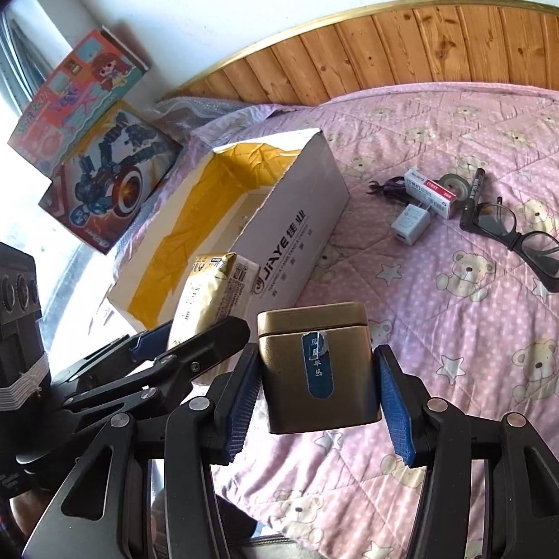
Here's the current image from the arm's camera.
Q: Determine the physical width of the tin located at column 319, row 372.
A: around 4.4 cm
